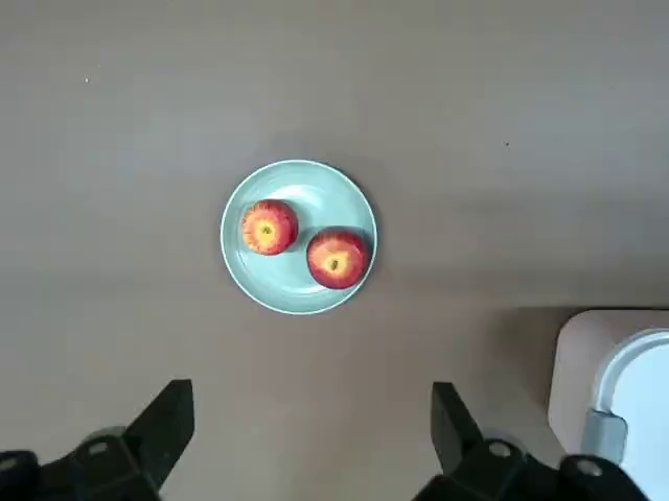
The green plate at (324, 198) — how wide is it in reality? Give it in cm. 20.1
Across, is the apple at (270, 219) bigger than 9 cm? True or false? False
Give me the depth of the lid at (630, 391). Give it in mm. 397
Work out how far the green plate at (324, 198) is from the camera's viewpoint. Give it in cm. 52.3
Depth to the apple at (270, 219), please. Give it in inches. 18.6
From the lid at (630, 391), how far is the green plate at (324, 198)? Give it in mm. 391
